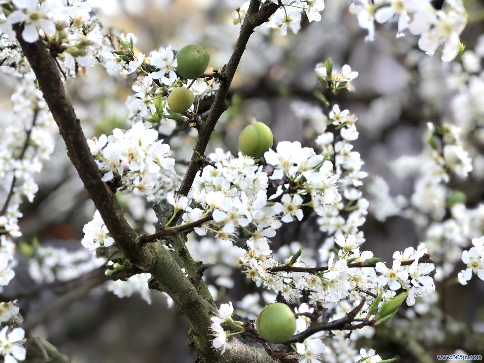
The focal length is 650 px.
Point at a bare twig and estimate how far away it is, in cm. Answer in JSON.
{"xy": [175, 230], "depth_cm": 48.5}
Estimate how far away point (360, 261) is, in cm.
55.5
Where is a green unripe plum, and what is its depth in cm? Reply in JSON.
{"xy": [276, 323], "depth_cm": 47.2}
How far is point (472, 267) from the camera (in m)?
0.577
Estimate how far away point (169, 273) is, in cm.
53.3
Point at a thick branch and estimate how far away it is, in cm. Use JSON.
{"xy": [78, 145], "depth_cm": 45.8}
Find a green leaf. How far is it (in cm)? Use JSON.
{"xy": [392, 305], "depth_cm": 46.6}
